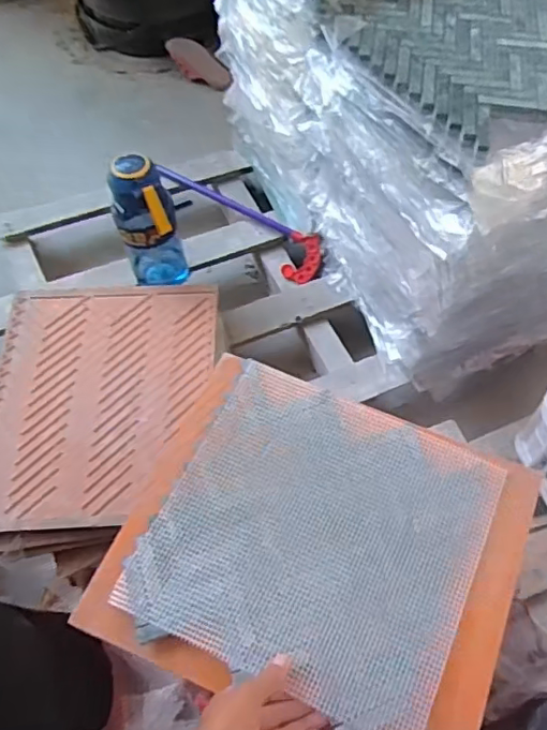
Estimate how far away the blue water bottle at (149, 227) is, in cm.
84.8
